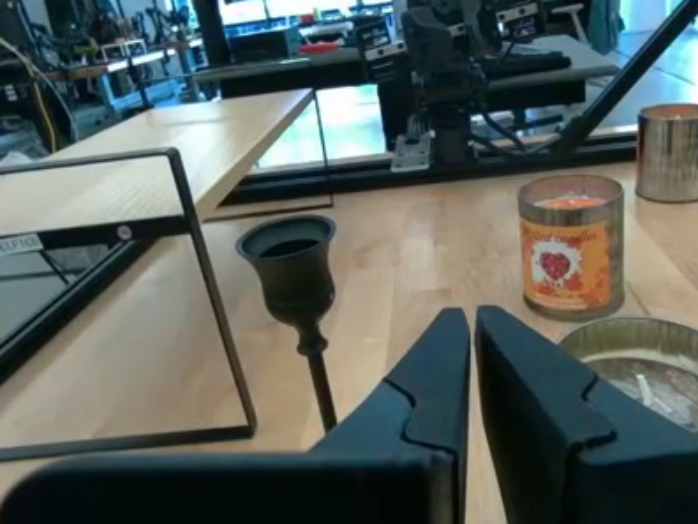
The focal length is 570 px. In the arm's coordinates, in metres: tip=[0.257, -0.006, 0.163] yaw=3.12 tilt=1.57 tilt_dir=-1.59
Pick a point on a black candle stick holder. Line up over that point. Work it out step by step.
Black candle stick holder: pixel (284, 247)
Where the gripper would land: below the image
Gap right in the image: about -0.055 m
Gap up in the image: about 0.083 m
Image right, in the arm's axes = (cos(yaw), sin(yaw)) = (cos(3.12), sin(3.12)) = (-1.000, 0.022)
Image up, in the arm's axes = (-sin(yaw), cos(yaw)) = (-0.022, -1.000)
Move = gap right * image right + gap up * image up = -0.055 * (-1.000, 0.022) + 0.083 * (-0.022, -1.000) = (0.053, -0.084) m
Goal = tip + move = (0.257, -0.006) + (0.053, -0.084) = (0.310, -0.090) m
Length of the move = sqrt(0.053^2 + (-0.084)^2) = 0.099 m
Lined up before moving (within 0.02 m)? 0.099 >= 0.02, so no
